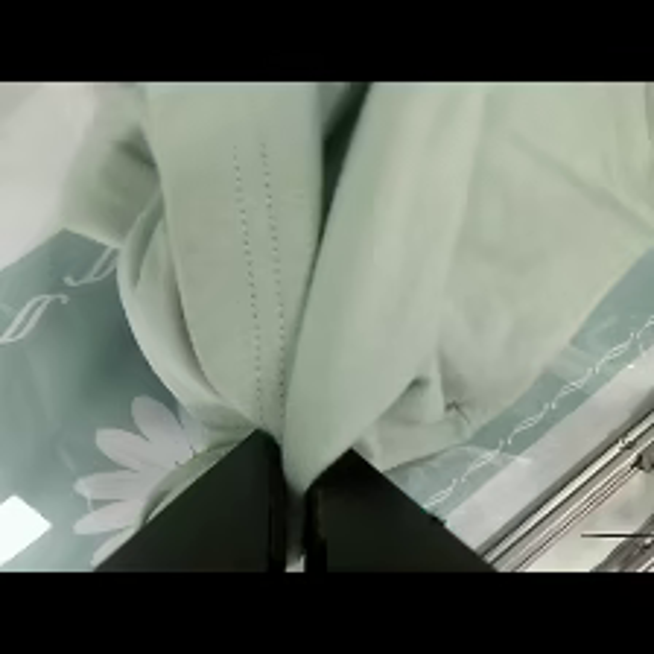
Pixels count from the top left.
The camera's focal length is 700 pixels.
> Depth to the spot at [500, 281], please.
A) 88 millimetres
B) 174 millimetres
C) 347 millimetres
C
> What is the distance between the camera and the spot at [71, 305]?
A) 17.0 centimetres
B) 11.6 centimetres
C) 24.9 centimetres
C
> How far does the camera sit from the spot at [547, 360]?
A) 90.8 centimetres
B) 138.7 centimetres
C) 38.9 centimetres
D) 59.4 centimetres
C
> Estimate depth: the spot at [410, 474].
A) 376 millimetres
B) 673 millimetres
A
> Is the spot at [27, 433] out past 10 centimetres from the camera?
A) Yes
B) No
A
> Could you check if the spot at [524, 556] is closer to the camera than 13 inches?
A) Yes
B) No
B
